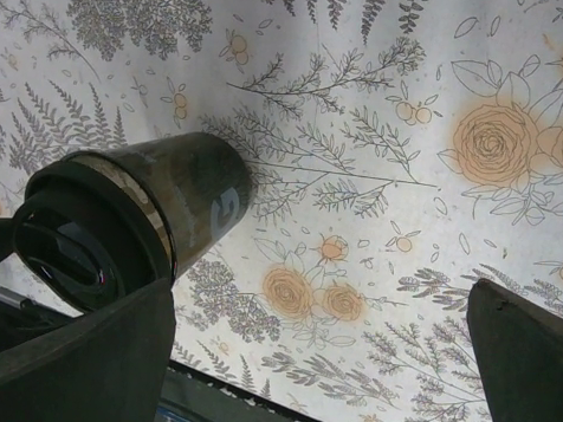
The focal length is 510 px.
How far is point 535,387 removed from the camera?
0.097 metres

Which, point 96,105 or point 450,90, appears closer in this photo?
point 450,90

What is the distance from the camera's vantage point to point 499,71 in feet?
0.763

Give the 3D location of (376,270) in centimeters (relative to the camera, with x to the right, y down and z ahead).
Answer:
(5.9, 3.6, 30.9)

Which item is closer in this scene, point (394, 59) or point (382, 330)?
point (394, 59)

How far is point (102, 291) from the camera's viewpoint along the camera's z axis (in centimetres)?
25.9

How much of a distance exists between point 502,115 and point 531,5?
0.049m

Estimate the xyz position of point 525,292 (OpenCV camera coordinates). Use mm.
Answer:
(132, 44, 264)

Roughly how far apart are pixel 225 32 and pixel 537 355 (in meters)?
0.259

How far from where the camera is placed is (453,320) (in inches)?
11.57

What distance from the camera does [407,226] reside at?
0.941 feet

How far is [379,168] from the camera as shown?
0.929 feet

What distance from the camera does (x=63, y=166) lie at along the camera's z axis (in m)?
0.250

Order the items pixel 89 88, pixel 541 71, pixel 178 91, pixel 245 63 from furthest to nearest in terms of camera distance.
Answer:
pixel 89 88, pixel 178 91, pixel 245 63, pixel 541 71

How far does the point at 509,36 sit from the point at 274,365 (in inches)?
10.97

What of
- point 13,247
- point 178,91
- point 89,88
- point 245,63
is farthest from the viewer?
point 89,88

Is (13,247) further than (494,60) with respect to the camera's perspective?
Yes

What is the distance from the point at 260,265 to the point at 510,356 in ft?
0.834

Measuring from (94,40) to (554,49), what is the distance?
28.8 cm

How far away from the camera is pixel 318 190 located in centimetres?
31.0

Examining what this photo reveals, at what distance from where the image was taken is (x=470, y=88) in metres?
0.242

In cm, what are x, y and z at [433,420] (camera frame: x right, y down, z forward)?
(10.2, 14.0, 32.9)

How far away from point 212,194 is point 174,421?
0.289 metres
